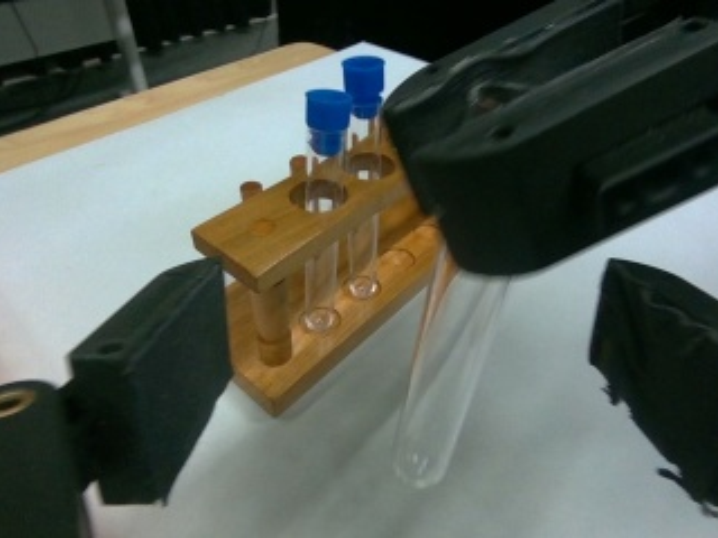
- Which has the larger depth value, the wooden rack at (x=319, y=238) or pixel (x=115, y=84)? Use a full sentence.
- Given the wooden rack at (x=319, y=238) and pixel (x=115, y=84), the farther one from the lens is pixel (x=115, y=84).
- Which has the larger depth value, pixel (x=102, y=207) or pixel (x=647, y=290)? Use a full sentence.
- Given pixel (x=102, y=207) and pixel (x=647, y=290), the farther one from the lens is pixel (x=102, y=207).
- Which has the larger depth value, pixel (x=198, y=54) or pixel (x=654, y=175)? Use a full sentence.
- Given pixel (x=198, y=54) and pixel (x=654, y=175), the farther one from the lens is pixel (x=198, y=54).
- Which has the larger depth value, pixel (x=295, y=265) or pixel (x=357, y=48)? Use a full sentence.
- Given pixel (x=295, y=265) and pixel (x=357, y=48), the farther one from the lens is pixel (x=357, y=48).
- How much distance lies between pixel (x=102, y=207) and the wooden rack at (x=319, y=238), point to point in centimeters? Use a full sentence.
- Taking depth into account, pixel (x=102, y=207) and the wooden rack at (x=319, y=238) are 21.2 cm apart.
